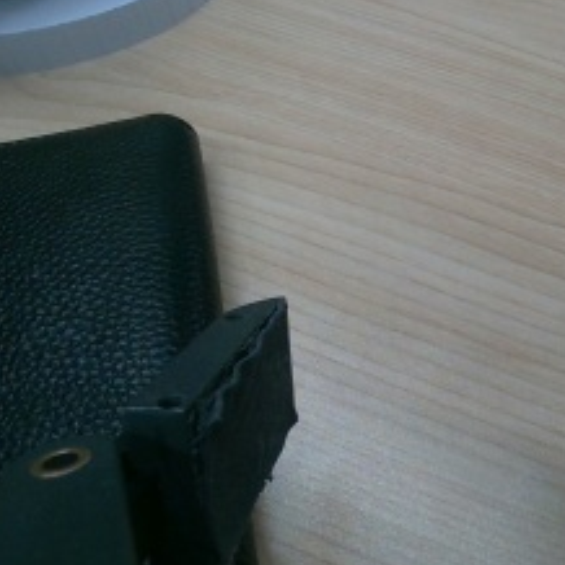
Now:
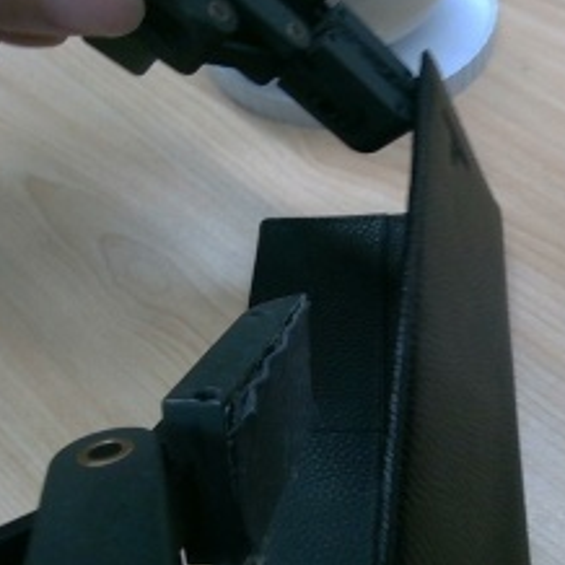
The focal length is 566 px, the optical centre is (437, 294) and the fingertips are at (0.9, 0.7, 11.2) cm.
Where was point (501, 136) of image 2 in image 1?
[246, 51]
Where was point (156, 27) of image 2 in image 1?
out of view
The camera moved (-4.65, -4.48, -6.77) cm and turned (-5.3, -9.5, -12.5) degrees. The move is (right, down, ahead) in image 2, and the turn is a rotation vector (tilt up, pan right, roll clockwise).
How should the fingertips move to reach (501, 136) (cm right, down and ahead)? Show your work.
In image 1: (246, 51)
Lens distortion: small
Without the rotation = (246, 51) rotated by (5.3, 9.5, 12.5) degrees = (401, -30)
Disparity in y = -30 - 136 = -166 px
Pixels from centre = -30 - 294 = -324 px
Depth = (focal length * move down - pixels from centre * move ahead) / disparity = (566 * (-4.48) - (-324) * (-6.77)) / (-166) = (-2535.68 - 2193.48) / (-166) = -4729.16 / (-166) = 28.5 cm
Right of the camera = (x - centre x) * depth / focal length = (501 - 437) * 28.5 / 566 = 3.2 cm
Down from the camera = (y - centre y) * depth / focal length = (136 - 294) * 28.5 / 566 = -8.0 cm
Offset = (right, down, depth) - fingertips = (3.2, -8.0, 28.5) - (0.9, 0.7, 11.2) = (2.3, -8.7, 17.3) cm
Between the fingers? no
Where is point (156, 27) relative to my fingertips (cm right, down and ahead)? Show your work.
In image 1: out of view, so can't triangulate
Depth by eye: about 15.8 cm
Right of the camera: about -7.9 cm
Down from the camera: about -7.6 cm
Offset = (right, down, depth) - fingertips = (-7.9, -7.6, 15.8) - (0.9, 0.7, 11.2) = (-8.8, -8.3, 4.6) cm
Between the fingers? no
